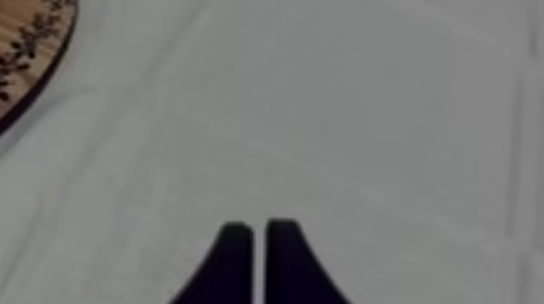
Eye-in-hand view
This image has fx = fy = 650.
Roughly how far is the point at column 305, row 75 from the point at column 320, row 35 in the actual scene? Reply in plain English.
I get 1.6 inches.

distance camera the point at column 220, row 55
Reply in plain English.
15.0 inches.

Depth estimate for the point at column 338, row 57, please. Reply in plain English.
15.8 inches or so.

From the camera, how far is the point at column 426, row 103? Reply in plain English.
It's 15.5 inches away.

What's the as-the-crow-flies distance from the point at column 426, row 103 to the point at column 338, row 57? Reply in plain English.
approx 2.5 inches

The point at column 459, row 80 and the point at column 365, row 208: distance? Reply in plain English.
approx 5.4 inches

Estimate the distance between the camera and the point at column 365, row 208. Reply in plain English.
The camera is 13.2 inches from the point at column 365, row 208.

